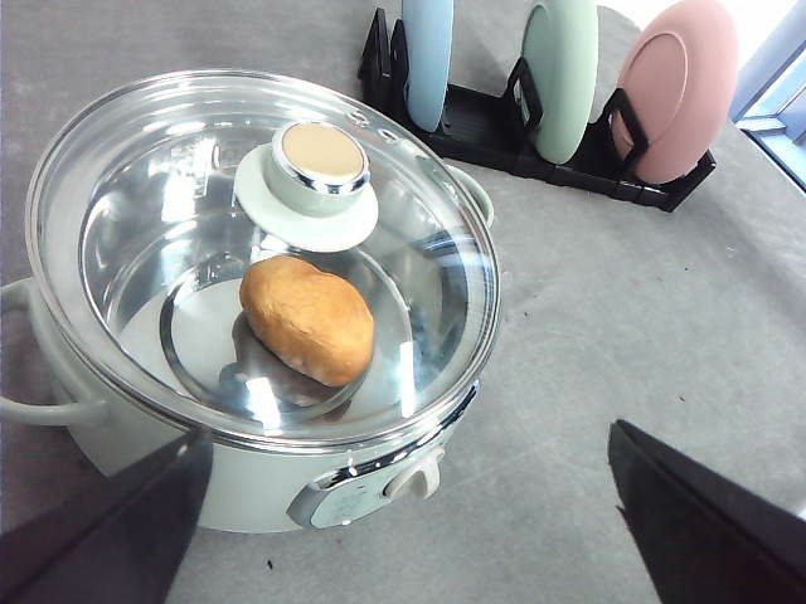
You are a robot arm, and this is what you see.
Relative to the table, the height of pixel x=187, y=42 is 0.0 inches.
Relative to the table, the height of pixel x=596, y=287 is 0.0 inches.
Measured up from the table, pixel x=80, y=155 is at 5.7 inches.
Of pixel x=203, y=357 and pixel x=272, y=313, pixel x=272, y=313 is higher.
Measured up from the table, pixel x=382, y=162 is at 5.6 inches.
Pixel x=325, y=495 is 4.2 inches above the table.
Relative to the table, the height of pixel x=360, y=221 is 6.9 inches.
